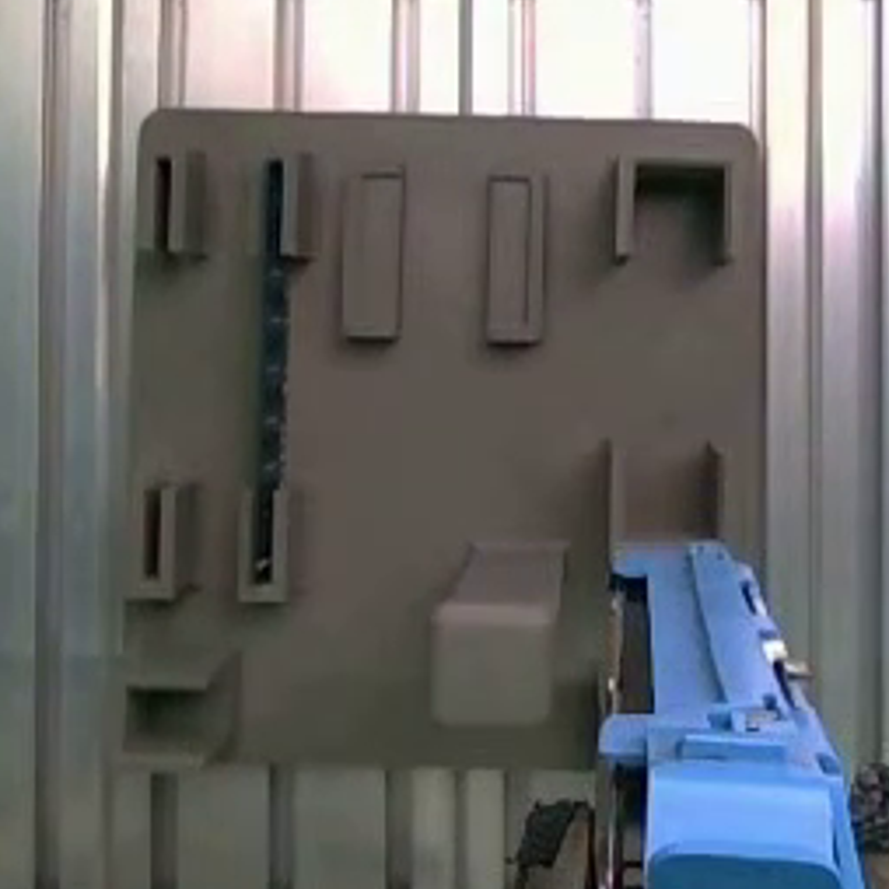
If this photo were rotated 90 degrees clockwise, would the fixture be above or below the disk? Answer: Above
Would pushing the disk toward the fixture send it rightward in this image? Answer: No
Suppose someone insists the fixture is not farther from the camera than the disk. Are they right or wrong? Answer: Wrong
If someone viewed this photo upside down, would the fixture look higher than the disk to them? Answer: No
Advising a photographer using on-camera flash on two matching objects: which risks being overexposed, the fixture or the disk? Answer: The disk
